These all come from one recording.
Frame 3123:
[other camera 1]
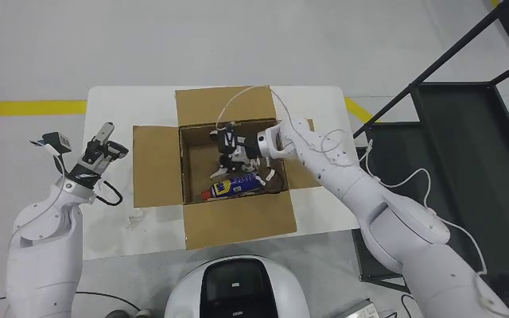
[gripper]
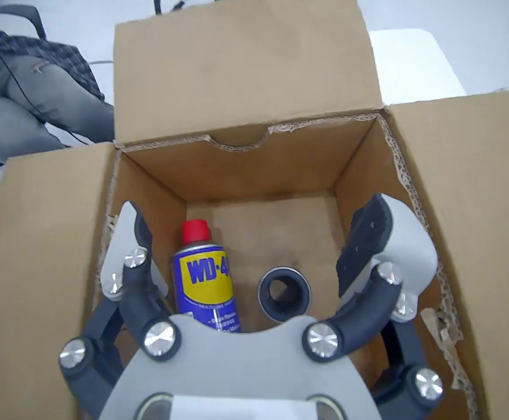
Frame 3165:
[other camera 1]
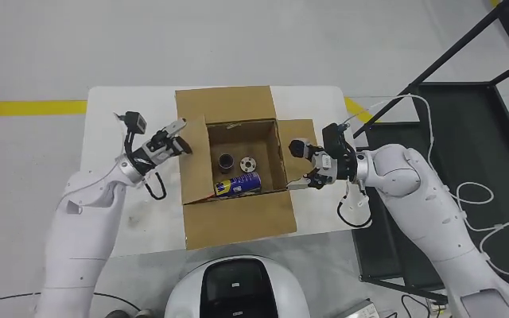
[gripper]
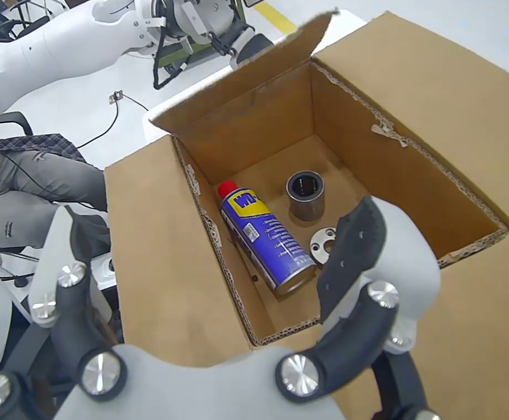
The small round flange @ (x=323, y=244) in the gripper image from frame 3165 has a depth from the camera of 38.9 centimetres.
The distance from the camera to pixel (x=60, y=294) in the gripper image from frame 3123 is 14.4 centimetres.
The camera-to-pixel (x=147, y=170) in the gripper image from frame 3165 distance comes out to 35.1 centimetres.
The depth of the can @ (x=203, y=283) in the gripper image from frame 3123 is 22.6 centimetres.
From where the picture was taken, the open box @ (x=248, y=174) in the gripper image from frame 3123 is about 24.1 centimetres away.
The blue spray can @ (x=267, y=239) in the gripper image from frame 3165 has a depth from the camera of 36.5 centimetres.
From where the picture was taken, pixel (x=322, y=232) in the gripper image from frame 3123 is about 28.5 centimetres away.
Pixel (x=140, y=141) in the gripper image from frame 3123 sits 17.3 centimetres from the camera.
